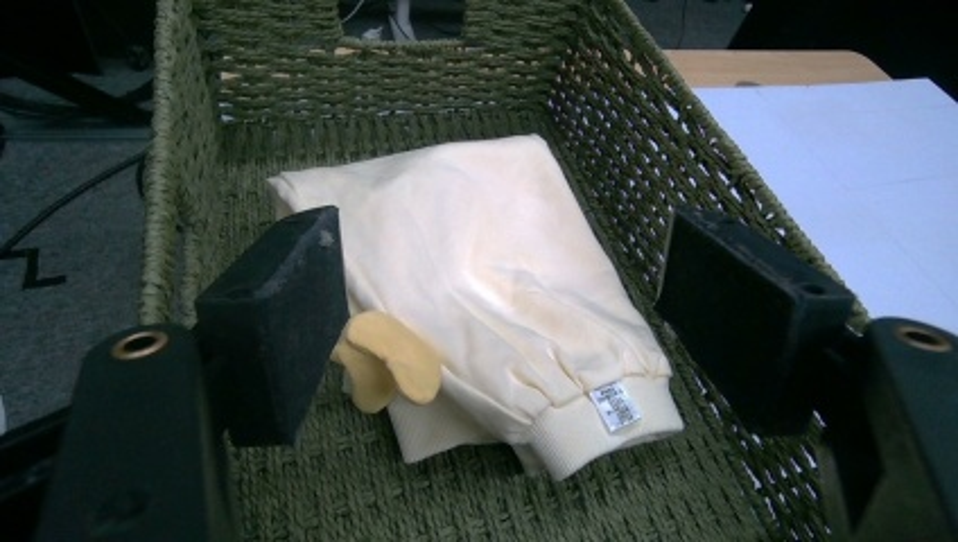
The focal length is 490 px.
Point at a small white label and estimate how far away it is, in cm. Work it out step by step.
Position in the image: (620, 412)
Edges: (605, 384), (624, 422)
Apparent size = √((624 − 605)² + (422 − 384)²) = 42 px
Actual size ≈ 1.9 cm
Distance from the camera = focal length × actual size / apparent size = 490 × 1.9 / 42 = 22.2 cm
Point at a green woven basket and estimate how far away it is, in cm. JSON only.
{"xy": [288, 95], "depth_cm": 33.1}
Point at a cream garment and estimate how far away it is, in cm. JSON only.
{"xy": [477, 260], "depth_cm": 26.6}
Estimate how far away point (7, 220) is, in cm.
99.1
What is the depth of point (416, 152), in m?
0.295
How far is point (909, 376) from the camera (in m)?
0.062
